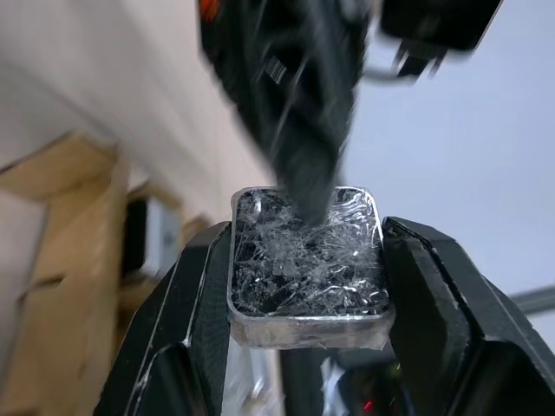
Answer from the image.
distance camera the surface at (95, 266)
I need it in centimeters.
12.9 cm
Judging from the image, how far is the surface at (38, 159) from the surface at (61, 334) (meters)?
0.066 m
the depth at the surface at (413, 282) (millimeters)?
73 mm
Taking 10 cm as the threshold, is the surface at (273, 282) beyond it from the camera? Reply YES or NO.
NO
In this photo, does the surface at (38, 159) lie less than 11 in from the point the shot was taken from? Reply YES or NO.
YES
